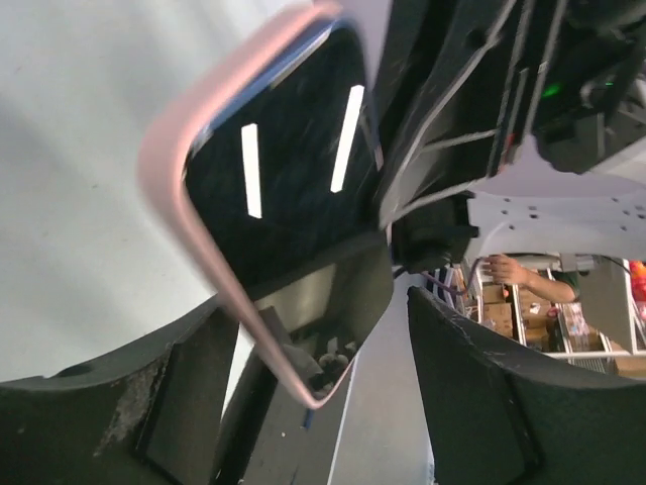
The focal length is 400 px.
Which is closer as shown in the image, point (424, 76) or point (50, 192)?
point (424, 76)

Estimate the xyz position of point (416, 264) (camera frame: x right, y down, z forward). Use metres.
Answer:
(0.099, 0.021, 0.437)

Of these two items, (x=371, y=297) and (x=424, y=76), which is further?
(x=371, y=297)

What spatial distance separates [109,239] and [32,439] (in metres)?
0.192

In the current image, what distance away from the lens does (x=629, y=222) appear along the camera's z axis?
39.3 cm

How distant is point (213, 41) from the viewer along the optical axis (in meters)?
0.331

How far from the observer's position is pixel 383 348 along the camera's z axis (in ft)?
1.875

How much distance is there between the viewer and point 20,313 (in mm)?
175

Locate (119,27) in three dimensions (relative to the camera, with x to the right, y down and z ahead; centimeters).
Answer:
(-13.1, -13.8, 24.7)

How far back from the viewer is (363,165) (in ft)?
0.453

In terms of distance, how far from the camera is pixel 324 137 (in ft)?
0.380

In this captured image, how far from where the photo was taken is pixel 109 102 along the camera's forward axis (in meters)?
0.232

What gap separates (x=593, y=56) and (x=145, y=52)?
28.4 centimetres

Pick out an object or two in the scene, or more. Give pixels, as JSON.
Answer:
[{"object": "dark glass screen", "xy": [288, 192]}]

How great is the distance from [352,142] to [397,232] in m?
0.340

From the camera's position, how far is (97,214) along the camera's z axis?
0.215 metres

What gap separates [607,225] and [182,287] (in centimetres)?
40.7

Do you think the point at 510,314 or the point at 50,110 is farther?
the point at 510,314
